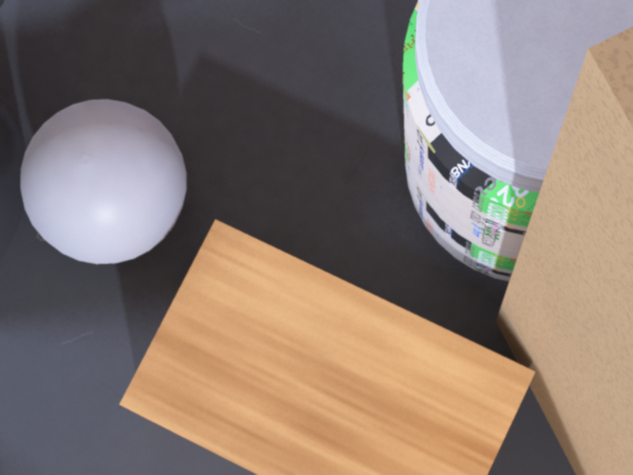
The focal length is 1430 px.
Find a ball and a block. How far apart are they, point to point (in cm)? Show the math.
Ball: pixel (103, 181), depth ~ 37.1 cm
Block: pixel (318, 373), depth ~ 36.7 cm
Gap in the image plane ~ 7.4 cm
Depth gap = 37.1 - 36.7 = 0.4 cm
Total distance = sqrt(gap in the image plane**2 + depth gap**2) = sqrt(7.4**2 + 0.4**2) = 7.4 cm
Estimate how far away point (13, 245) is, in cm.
41.5
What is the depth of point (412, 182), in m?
0.39
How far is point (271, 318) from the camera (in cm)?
37.1
